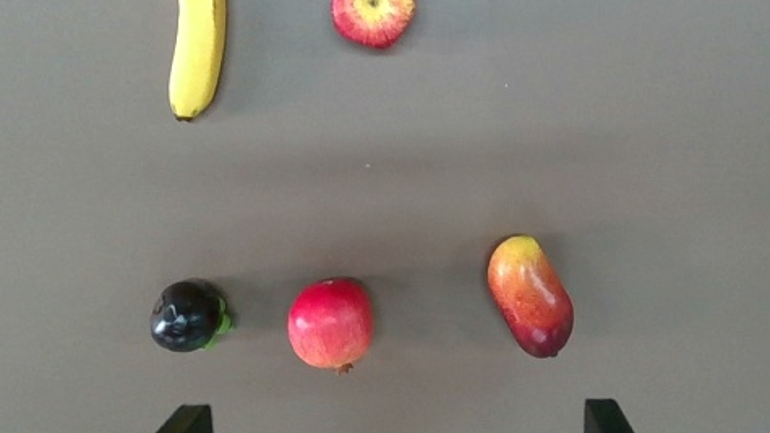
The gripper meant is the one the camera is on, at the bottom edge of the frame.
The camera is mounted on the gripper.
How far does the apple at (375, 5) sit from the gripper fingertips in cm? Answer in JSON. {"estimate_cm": 40.0}
